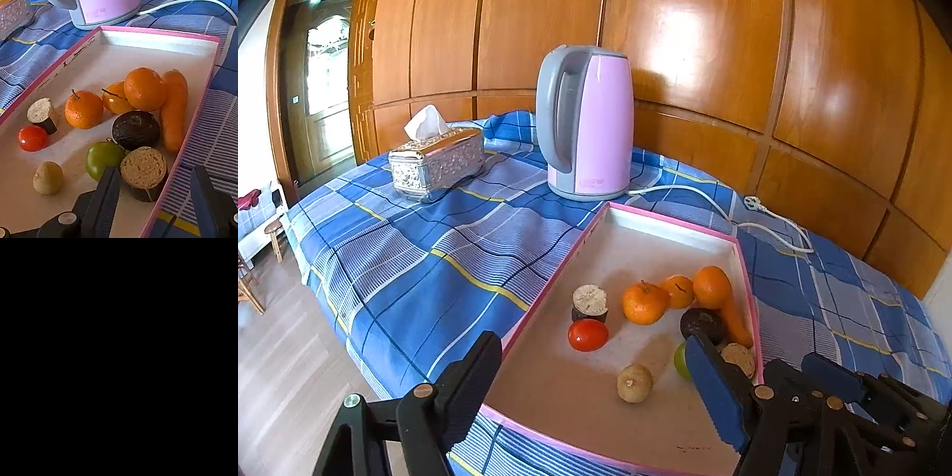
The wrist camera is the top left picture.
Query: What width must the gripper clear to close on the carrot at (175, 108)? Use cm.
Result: 2.4 centimetres.
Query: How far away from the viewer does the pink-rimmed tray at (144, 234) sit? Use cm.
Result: 13.1 centimetres.
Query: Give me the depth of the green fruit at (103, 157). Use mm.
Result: 179 millimetres.
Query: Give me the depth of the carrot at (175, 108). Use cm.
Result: 21.5 centimetres.
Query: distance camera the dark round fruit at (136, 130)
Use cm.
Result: 20.4 centimetres.
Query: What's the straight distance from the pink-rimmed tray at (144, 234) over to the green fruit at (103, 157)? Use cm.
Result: 7.0 centimetres.
